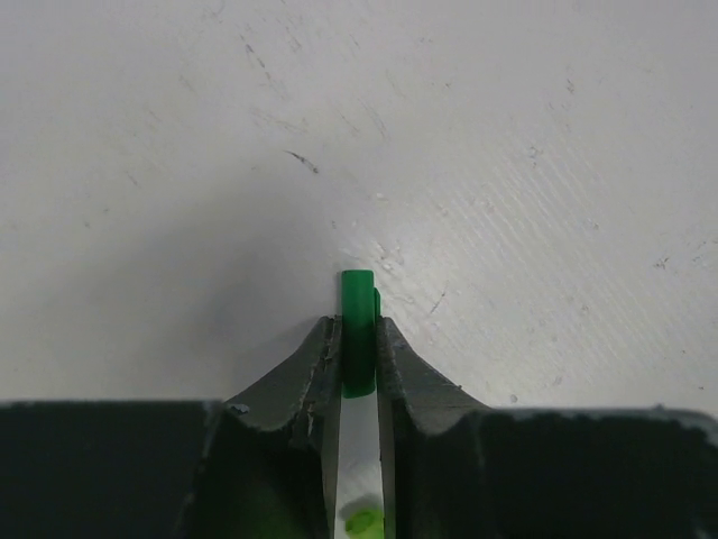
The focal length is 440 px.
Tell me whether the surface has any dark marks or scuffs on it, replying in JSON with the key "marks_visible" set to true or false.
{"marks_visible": true}

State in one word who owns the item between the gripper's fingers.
Unknown

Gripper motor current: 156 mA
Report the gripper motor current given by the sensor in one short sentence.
The gripper motor current is 156 mA.

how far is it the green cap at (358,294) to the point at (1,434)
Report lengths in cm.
11.1

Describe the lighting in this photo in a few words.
Dim, with a soft shadow

